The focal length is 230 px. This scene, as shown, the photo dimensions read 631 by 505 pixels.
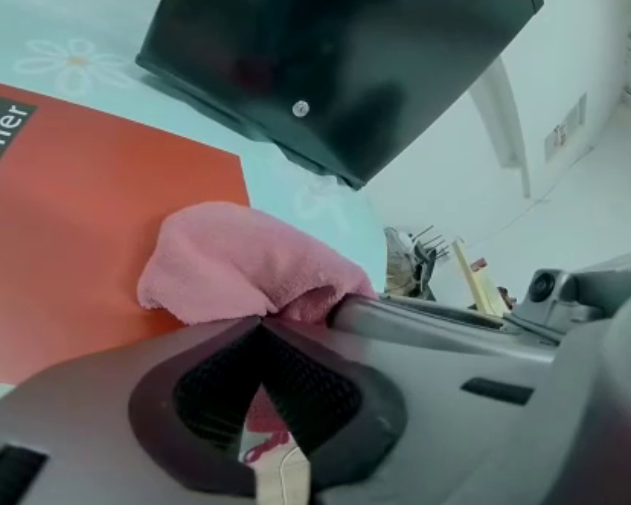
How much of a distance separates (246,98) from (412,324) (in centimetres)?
27.2

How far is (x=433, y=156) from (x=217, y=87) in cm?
143.4

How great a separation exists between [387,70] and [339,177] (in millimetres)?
193

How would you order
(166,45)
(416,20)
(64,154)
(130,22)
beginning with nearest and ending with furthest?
(64,154) < (166,45) < (416,20) < (130,22)

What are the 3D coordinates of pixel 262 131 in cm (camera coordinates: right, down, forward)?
(-6.5, -15.7, 26.7)

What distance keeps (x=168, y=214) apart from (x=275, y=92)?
0.206m

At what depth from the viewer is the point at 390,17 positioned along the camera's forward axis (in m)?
0.175

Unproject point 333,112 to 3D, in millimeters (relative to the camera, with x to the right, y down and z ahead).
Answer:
(30, -178, 264)

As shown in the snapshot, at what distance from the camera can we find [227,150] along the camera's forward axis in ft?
0.762

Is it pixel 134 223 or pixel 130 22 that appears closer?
pixel 134 223

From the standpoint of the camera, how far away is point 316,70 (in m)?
0.213

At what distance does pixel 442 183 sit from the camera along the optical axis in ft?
5.098

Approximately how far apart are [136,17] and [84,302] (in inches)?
23.35

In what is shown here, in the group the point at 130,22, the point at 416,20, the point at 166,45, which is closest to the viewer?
the point at 166,45

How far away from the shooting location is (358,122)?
0.288 meters

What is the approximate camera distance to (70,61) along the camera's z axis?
0.103 metres

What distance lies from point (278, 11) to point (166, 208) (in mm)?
225

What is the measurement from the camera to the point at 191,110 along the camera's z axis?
216 mm

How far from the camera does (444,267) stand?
2133 mm

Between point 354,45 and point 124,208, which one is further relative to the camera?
point 354,45

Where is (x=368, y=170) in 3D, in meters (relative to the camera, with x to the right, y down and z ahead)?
(0.091, -0.133, 0.371)

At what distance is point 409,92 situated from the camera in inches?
10.34

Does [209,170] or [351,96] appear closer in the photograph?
[209,170]
